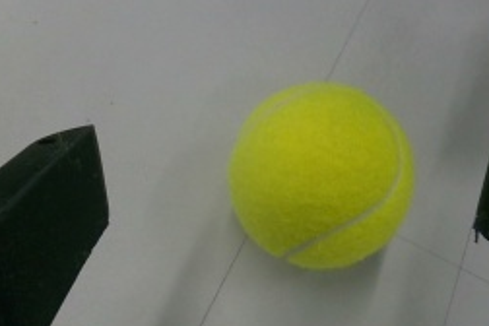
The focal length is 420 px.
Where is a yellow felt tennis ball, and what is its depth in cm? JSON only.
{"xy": [321, 165], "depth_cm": 12.8}
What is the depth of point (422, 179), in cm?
20.5
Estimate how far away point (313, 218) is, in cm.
13.0
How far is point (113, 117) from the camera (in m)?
0.19
